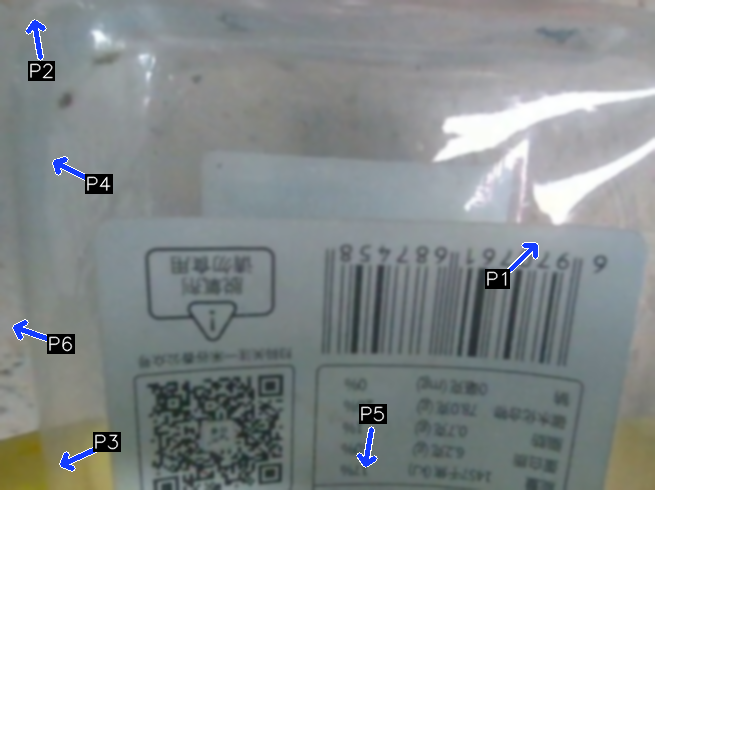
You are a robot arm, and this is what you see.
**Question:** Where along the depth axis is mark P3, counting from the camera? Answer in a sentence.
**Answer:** The distance between the lens and mark P3 is 7.6 centimeters.

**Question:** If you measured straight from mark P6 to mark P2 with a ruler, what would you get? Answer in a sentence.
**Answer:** Mark P2 lies at a distance from mark P6 of about 8.4 centimeters.

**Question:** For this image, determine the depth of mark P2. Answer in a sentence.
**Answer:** In camera coordinates, mark P2 has a depth of 15.1 centimeters.

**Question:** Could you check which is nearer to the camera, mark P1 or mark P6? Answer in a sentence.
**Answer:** Of mark P1 and mark P6, the lower depth value goes to mark P1.

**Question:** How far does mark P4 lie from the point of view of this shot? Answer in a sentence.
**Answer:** The estimated depth of mark P4 from the camera is 15.6 centimeters.

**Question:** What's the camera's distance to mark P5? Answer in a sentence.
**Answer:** In this image, the depth of mark P5 is roughly 7.1 centimeters.

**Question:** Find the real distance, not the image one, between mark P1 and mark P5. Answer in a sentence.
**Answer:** Taking depth into account, mark P1 and mark P5 are 3.4 centimeters apart.

